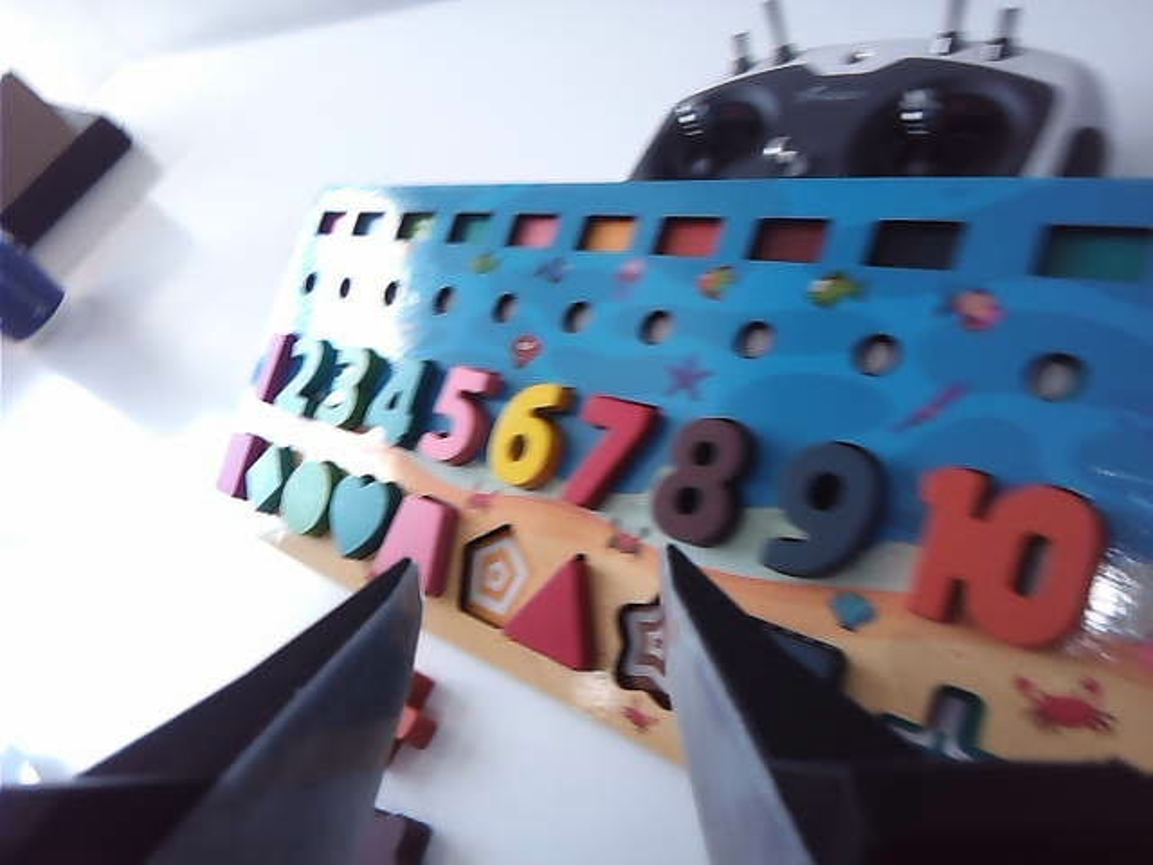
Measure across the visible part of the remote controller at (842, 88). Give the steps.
True size ≈ 14.5 cm
Endpoints: (700, 90), (1098, 86)
Size in the image = √((1098 − 700)² + (90 − 86)²) = 398 px
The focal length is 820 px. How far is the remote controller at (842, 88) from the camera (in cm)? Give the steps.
Depth = focal length × true size ÷ size in the image = 820 × 14.5 ÷ 398 = 29.9 cm
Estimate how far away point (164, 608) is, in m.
0.39
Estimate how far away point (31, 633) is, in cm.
43.2
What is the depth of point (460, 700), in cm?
28.9
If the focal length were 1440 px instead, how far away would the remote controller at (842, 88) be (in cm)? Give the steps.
Depth = focal length × true size ÷ size in the image = 1440 × 14.5 ÷ 398 = 52.5 cm
